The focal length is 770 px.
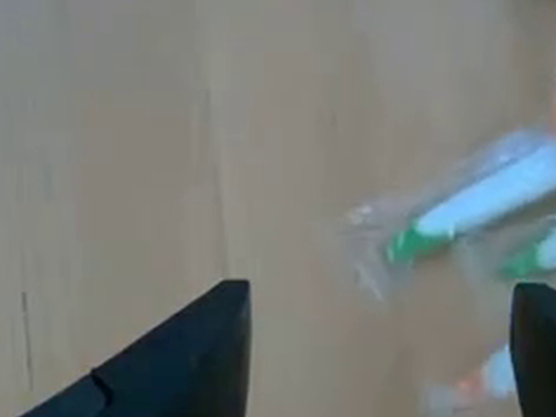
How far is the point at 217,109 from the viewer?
0.780ft

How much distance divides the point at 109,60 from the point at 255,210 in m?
0.074

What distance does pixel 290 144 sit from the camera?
0.229 meters

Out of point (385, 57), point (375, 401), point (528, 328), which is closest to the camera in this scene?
point (528, 328)

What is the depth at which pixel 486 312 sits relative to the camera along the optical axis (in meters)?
0.204

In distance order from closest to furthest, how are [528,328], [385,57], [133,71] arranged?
[528,328], [385,57], [133,71]

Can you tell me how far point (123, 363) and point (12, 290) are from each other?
6.92 inches

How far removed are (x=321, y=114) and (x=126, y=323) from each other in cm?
8.5

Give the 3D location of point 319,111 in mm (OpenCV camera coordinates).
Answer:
(13, -29, 230)

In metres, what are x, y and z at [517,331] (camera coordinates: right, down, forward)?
(0.033, 0.017, 0.103)

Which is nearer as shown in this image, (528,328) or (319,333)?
(528,328)

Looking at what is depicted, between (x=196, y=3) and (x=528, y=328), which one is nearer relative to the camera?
(x=528, y=328)

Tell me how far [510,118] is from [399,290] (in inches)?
2.30

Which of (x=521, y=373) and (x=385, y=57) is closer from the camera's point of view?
(x=521, y=373)

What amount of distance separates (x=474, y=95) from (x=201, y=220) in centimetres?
8.9

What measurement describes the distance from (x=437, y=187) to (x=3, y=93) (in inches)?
5.82

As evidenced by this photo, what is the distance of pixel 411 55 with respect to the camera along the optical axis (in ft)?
0.743

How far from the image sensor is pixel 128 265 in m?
0.233

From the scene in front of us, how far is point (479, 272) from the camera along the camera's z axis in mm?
206

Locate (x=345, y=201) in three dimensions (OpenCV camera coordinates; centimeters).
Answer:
(2.0, -0.2, 22.1)

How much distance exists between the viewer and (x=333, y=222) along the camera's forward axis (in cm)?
22.1

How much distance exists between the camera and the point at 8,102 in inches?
10.13

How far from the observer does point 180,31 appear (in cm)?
24.8
